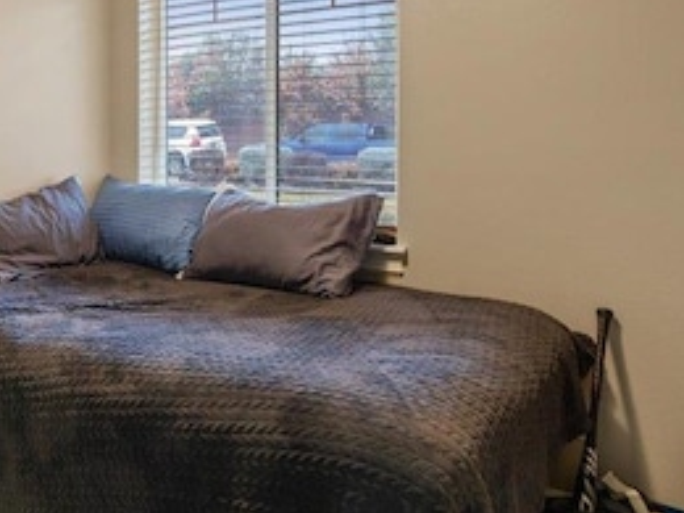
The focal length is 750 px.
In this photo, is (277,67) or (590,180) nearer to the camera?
(590,180)

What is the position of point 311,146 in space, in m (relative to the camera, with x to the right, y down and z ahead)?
(-0.14, -0.46, 3.08)

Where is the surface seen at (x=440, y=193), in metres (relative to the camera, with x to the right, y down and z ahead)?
(0.32, -0.24, 2.81)

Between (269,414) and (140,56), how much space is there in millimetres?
2246

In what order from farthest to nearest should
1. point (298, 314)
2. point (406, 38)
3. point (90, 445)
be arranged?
1. point (406, 38)
2. point (298, 314)
3. point (90, 445)

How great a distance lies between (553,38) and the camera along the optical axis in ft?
8.48

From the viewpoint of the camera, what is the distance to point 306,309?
2.44 meters

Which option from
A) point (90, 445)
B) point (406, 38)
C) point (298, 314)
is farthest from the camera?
point (406, 38)

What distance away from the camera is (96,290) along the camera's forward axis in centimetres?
249

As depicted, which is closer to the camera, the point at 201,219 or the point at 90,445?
the point at 90,445

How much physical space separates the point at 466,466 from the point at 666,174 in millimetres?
1391

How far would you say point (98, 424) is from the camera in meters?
1.68

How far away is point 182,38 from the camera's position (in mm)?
3252

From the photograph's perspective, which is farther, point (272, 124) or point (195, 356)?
point (272, 124)

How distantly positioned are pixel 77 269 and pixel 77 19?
3.78 feet

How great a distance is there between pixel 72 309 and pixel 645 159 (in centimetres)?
180

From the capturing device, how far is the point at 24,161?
2877 millimetres

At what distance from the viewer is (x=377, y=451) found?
1.47 metres

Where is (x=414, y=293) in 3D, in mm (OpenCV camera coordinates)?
(218, 112, 2732)

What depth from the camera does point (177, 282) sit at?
2.71 metres

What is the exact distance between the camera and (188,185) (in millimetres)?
3295

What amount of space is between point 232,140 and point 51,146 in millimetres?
793

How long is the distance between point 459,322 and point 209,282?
90cm
